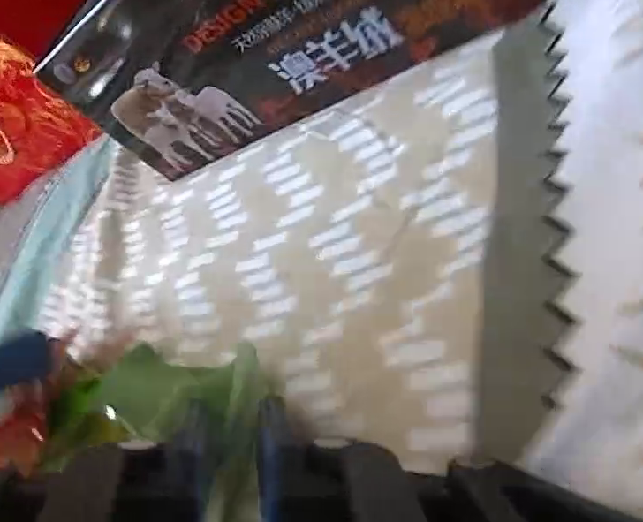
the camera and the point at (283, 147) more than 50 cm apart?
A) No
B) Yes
A

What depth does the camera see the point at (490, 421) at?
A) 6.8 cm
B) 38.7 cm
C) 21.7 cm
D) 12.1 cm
D

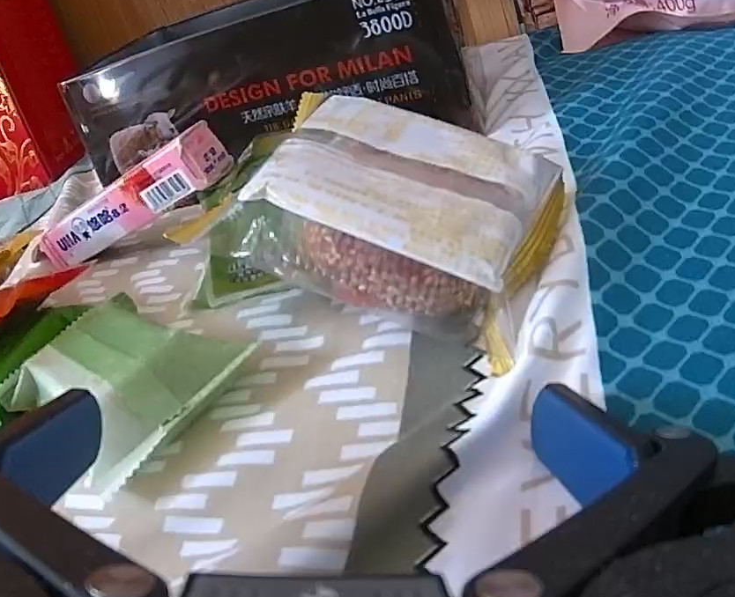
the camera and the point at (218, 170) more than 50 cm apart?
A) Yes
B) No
B

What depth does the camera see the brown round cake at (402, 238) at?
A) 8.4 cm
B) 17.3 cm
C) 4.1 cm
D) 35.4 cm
B

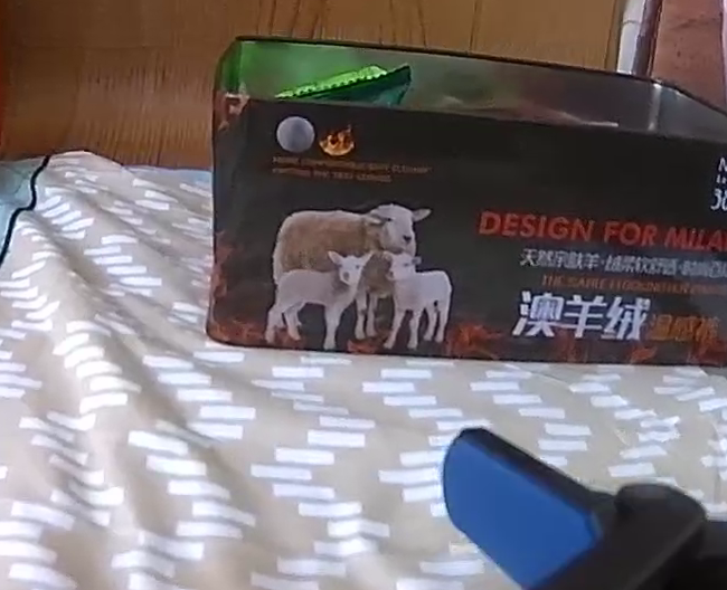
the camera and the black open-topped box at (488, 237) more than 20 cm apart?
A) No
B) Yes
B

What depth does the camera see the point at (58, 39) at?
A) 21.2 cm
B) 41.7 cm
B

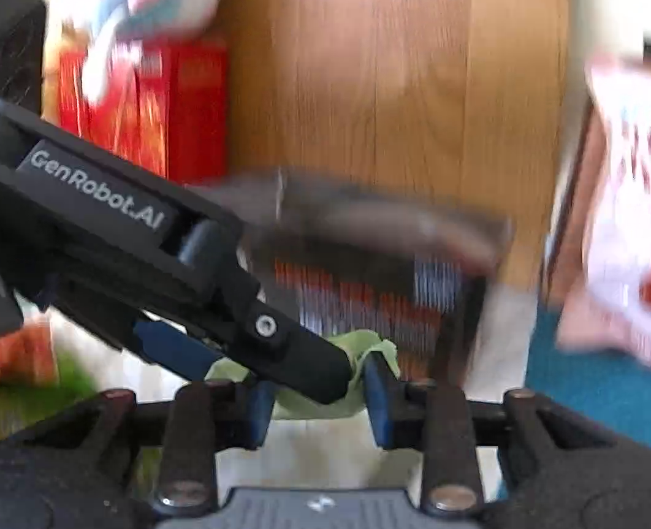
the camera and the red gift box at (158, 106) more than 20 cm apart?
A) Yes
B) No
A

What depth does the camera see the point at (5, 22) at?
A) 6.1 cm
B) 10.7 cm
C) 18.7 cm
B

